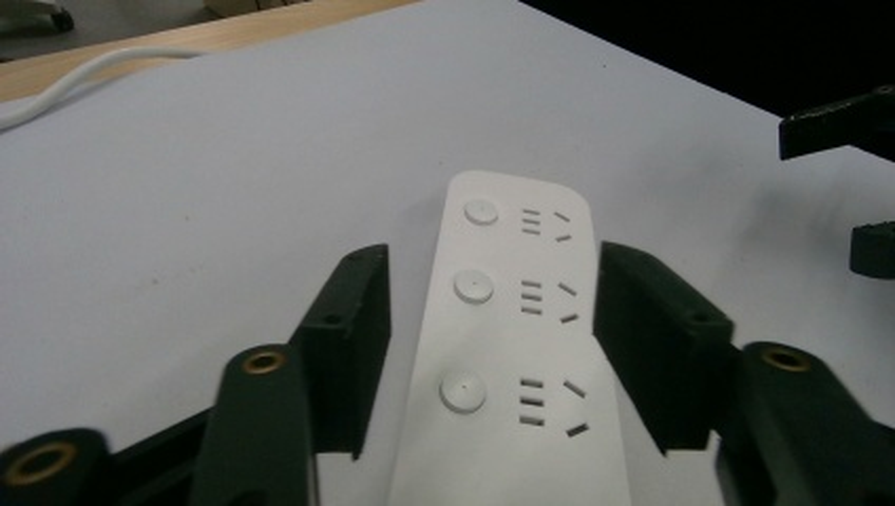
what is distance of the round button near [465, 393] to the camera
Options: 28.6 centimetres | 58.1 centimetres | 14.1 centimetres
14.1 centimetres
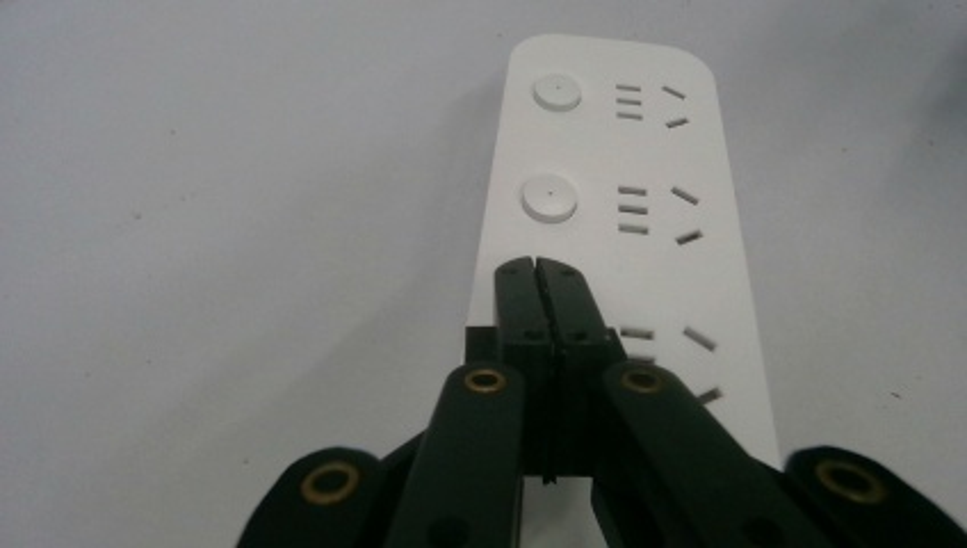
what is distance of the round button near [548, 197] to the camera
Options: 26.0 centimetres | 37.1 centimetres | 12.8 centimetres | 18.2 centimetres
12.8 centimetres
